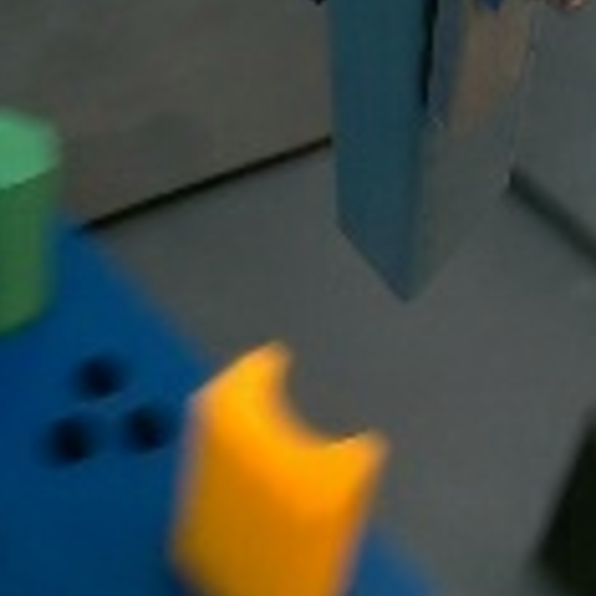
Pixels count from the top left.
What depth would a depth sensor at the camera report for the spot at pixel (x=303, y=12)? [mm] Just the number.
Answer:
548
dist the spot at pixel (x=236, y=410) to the spot at pixel (x=348, y=374)? [mm] Just the number.
Answer:
185
what depth is the spot at pixel (x=567, y=440) at
[mm] Just the number.
Answer:
428
From this vantage point, how far off is the spot at pixel (x=119, y=410)? [mm] Just the number.
Answer:
305
What's the camera's distance to the spot at pixel (x=236, y=410)? [mm] Just the number.
Answer:
245
